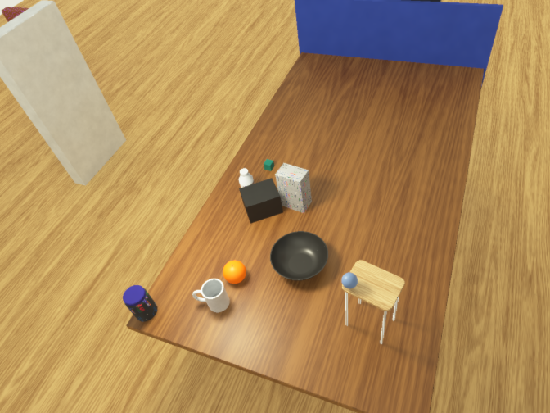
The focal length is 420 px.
the bowl at (299, 256) z distance from camera - 4.6 ft
the box at (261, 200) distance from the jar at (140, 303) - 1.7 ft
the bowl at (299, 256) / pixel (144, 296) distance - 1.6 ft
the box at (261, 200) depth estimate - 4.8 ft
pixel (460, 275) rearward offset from pixel (523, 358) - 0.9 ft
